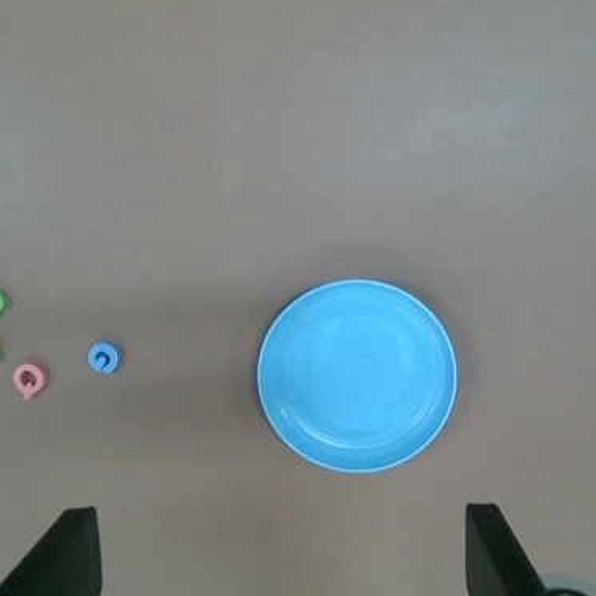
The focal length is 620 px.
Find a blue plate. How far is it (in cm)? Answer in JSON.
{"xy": [357, 359], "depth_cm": 63.5}
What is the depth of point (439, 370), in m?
0.623
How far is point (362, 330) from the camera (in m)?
0.631
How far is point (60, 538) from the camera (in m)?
0.131
